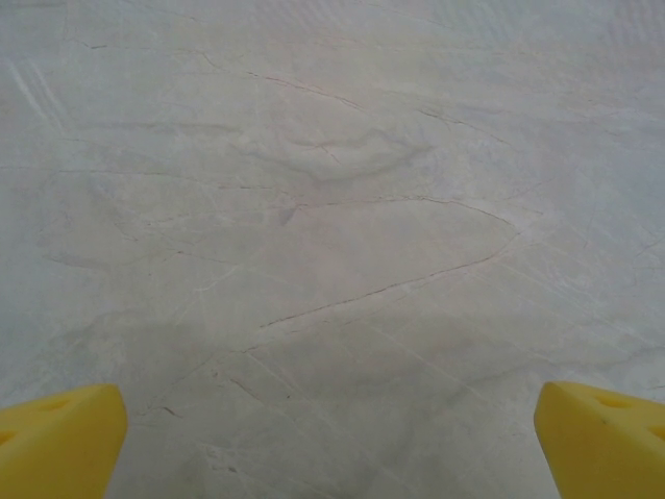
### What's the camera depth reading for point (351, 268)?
165 mm

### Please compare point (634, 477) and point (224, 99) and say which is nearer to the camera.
point (634, 477)

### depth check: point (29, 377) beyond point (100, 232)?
no

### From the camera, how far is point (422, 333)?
151 mm

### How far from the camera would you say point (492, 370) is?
144 mm

